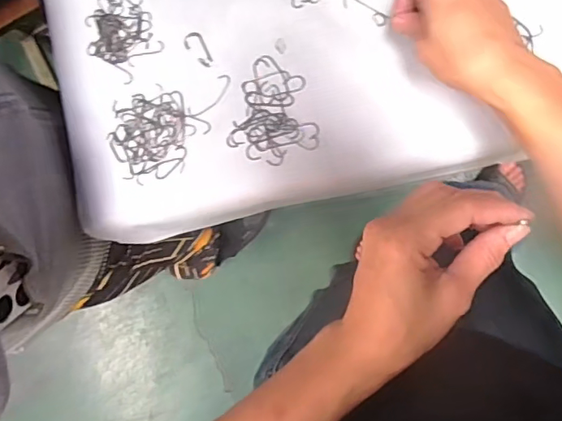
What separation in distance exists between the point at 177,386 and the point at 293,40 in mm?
1063

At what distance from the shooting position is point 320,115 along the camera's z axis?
1.488ft

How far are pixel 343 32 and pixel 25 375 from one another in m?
1.254

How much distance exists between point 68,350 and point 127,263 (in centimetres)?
84.8

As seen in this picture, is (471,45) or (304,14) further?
(304,14)

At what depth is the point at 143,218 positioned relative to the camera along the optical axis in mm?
497

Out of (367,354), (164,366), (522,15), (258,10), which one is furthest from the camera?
(164,366)

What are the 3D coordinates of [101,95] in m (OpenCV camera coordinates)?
(-0.169, -0.110, 0.490)

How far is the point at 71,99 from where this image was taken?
0.502m

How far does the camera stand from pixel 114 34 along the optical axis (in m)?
0.489

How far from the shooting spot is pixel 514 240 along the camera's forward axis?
0.283 m

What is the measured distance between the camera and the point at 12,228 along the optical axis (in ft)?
1.401

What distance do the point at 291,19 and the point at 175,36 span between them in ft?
0.363

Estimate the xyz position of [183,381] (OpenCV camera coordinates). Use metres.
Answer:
(-0.234, 0.410, 1.311)

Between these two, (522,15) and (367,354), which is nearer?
(367,354)

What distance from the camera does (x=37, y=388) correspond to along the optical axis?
1367 mm

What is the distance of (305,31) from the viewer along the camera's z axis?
455mm

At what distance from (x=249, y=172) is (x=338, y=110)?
96mm

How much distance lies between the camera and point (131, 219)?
1.642ft

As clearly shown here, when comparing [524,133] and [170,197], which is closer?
[524,133]

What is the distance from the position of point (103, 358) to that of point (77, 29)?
104.0 cm

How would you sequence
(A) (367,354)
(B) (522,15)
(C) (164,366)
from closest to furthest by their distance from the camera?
1. (A) (367,354)
2. (B) (522,15)
3. (C) (164,366)

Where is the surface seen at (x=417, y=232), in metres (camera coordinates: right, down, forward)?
(0.072, 0.011, 0.273)
